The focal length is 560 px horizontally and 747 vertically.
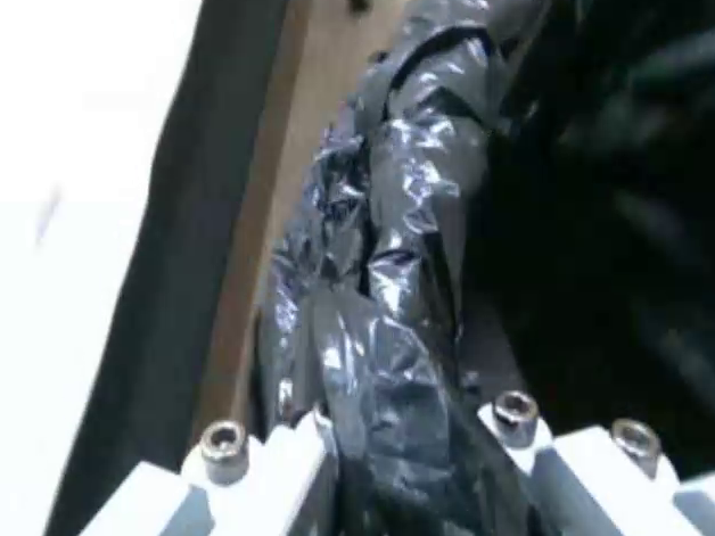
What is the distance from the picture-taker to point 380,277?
0.10 m

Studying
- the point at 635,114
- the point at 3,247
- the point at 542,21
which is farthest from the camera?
the point at 3,247

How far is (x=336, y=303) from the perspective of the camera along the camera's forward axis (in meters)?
0.10

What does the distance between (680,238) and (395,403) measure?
0.15 metres

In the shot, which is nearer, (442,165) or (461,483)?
(461,483)

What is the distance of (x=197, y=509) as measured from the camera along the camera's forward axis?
0.278 feet

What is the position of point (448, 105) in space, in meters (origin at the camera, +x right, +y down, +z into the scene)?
(0.019, -0.026, 0.118)

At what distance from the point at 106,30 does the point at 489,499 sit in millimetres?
257

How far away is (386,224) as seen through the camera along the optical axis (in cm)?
10.5

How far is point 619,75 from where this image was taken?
169 mm

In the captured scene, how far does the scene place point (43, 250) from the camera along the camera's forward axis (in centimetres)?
22.7

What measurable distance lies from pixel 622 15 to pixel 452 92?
72mm

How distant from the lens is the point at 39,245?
0.23 meters

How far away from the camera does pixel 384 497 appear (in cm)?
8.5

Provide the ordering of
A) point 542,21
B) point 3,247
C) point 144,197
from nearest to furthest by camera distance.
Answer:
1. point 542,21
2. point 3,247
3. point 144,197

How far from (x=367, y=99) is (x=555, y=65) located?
0.05 meters

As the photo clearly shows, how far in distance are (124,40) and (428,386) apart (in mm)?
251

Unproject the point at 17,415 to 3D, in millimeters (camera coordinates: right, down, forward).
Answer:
(-134, 44, 212)

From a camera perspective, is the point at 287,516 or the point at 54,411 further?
the point at 54,411

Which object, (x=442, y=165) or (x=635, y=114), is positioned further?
(x=635, y=114)

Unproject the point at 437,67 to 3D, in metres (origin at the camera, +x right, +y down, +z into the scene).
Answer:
(0.017, -0.032, 0.121)

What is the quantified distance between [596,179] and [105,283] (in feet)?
0.69

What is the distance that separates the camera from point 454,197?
0.353 feet
